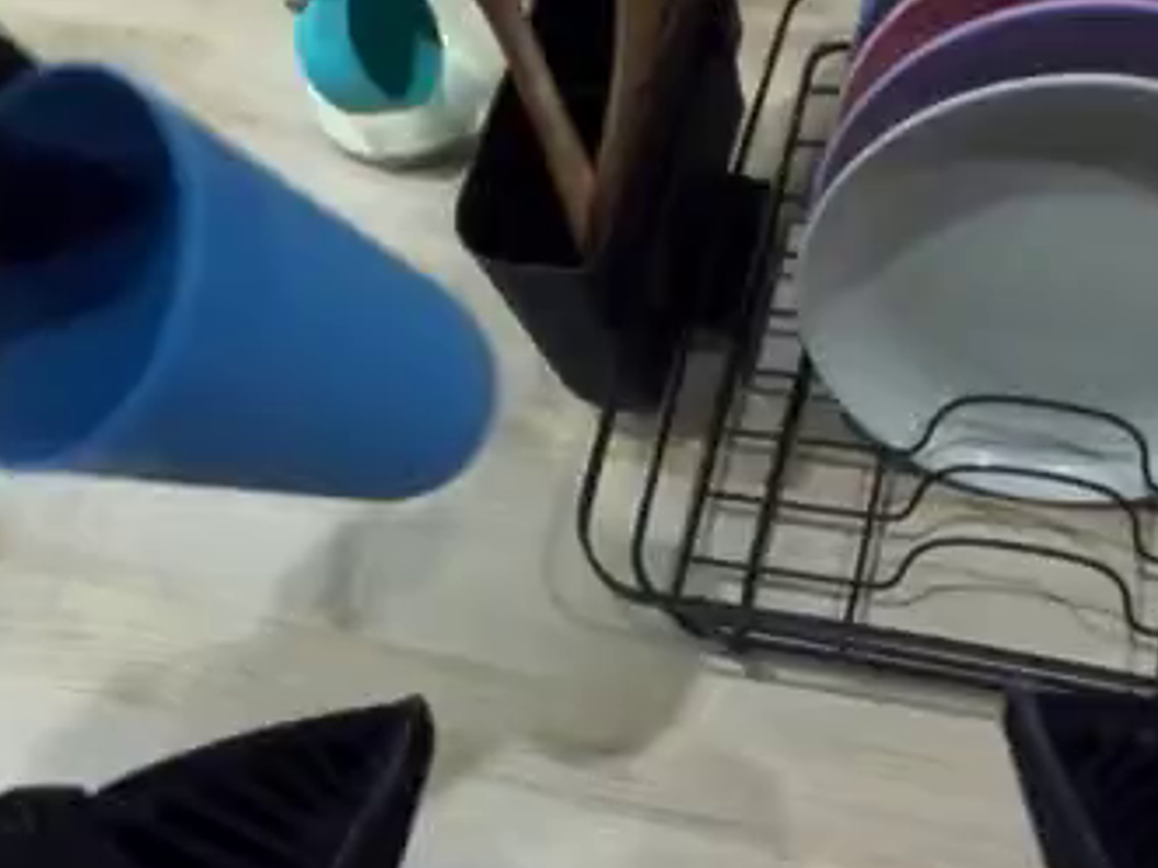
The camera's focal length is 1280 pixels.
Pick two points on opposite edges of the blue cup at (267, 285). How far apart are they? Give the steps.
True size ~ 9.2 cm
Opposite edges: (1, 262), (458, 302)
Apparent size = sqrt((458 - 1)**2 + (302 - 262)**2) = 459 px
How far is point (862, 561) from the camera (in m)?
0.48
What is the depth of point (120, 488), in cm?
53.5
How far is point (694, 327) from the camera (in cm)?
50.7
